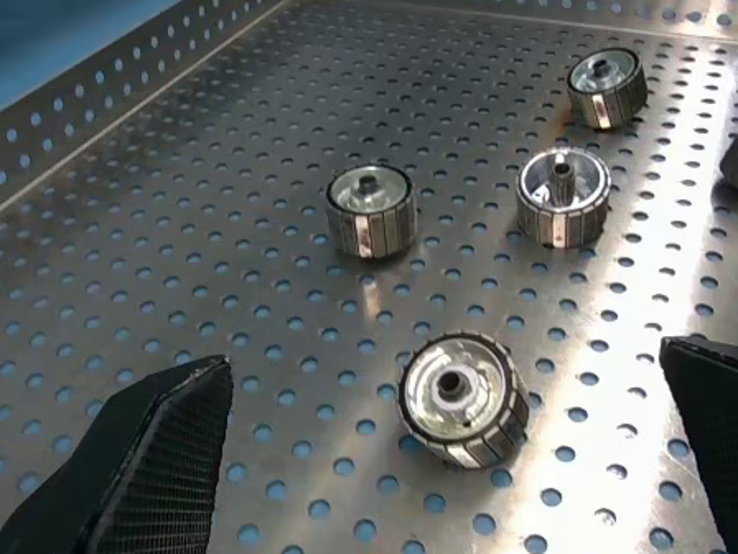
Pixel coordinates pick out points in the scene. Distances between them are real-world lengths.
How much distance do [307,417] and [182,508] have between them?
0.136 meters

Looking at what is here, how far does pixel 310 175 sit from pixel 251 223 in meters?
0.042

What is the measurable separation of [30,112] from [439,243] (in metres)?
0.216

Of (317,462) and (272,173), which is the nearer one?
(317,462)

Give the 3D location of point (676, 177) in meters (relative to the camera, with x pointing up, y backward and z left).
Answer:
(0.045, -0.290, -0.140)

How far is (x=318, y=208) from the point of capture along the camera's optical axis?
29.8cm

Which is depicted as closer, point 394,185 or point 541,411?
point 541,411

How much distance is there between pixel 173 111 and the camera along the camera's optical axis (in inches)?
14.77

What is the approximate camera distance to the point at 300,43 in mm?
420

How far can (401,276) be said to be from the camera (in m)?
0.262

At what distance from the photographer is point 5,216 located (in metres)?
0.316

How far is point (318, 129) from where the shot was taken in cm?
34.6

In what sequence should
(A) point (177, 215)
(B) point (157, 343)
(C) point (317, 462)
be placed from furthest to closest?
(A) point (177, 215) > (B) point (157, 343) > (C) point (317, 462)

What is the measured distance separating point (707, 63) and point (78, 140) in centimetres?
35.2

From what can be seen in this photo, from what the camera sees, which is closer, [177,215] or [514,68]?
[177,215]

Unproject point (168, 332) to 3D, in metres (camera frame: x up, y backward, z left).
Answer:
(-0.021, -0.250, 0.076)

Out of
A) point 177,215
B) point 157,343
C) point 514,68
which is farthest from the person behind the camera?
point 514,68

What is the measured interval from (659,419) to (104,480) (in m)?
0.180

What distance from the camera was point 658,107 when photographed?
0.333 m

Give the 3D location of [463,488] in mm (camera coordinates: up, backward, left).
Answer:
(-63, -191, -28)

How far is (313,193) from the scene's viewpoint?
1.005 ft

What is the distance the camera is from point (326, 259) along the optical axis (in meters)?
0.273

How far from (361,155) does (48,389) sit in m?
0.175
